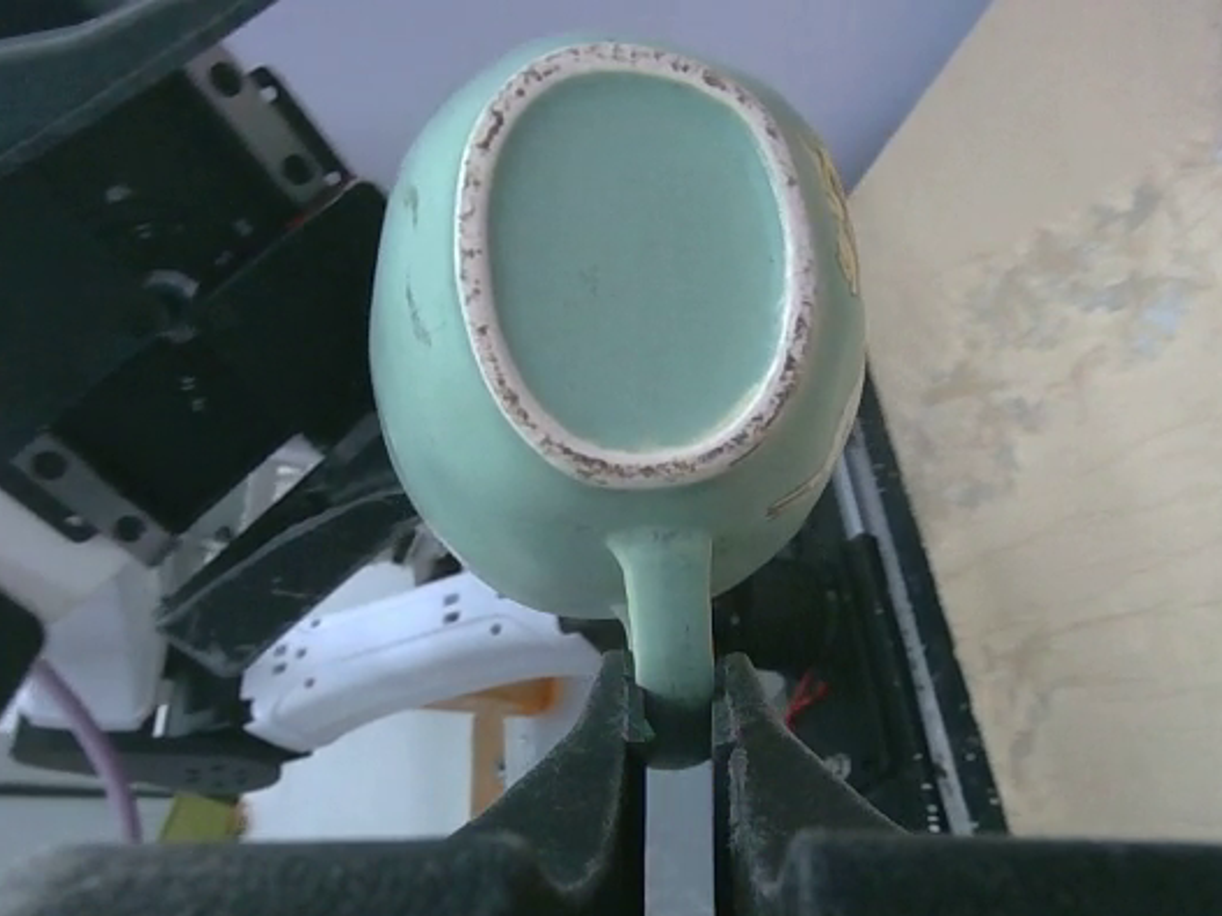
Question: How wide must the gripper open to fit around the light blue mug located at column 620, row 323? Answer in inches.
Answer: I'd put it at 2.6 in.

